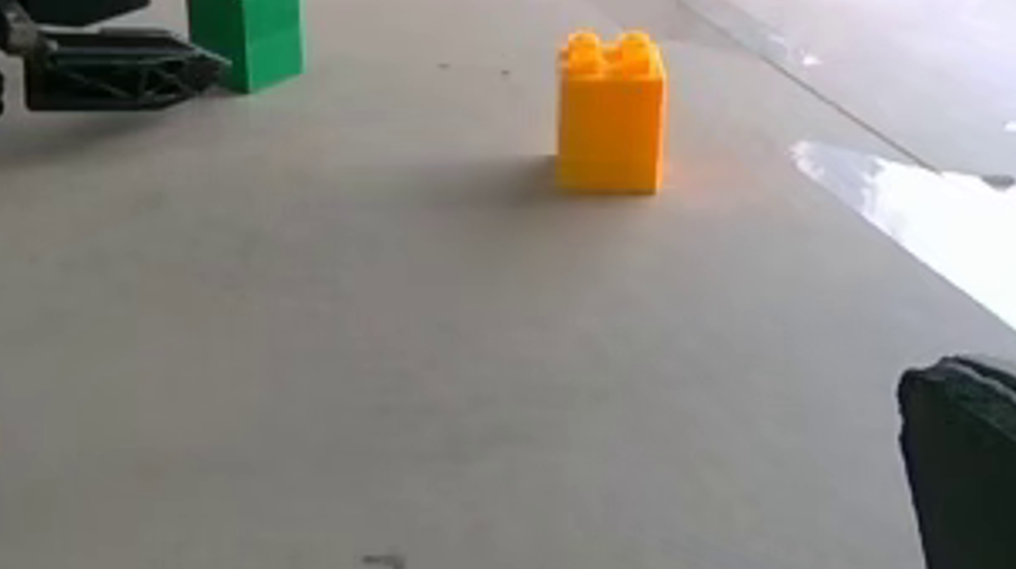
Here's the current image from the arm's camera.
how long is the yellow cube @ (x=613, y=106)

~1.8 inches

Depth of the yellow cube @ (x=613, y=106) from the viewer?

~15.4 inches

the yellow cube @ (x=613, y=106) how wide

~1.2 inches

